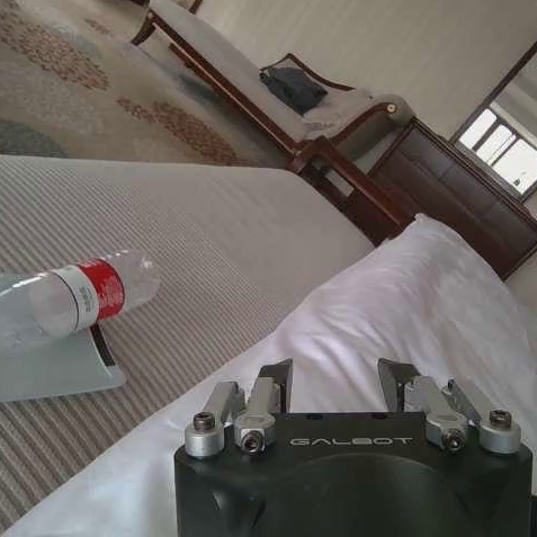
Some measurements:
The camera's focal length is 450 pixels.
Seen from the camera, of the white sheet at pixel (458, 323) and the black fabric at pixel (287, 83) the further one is the black fabric.
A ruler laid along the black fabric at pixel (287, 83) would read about 0.42 meters.
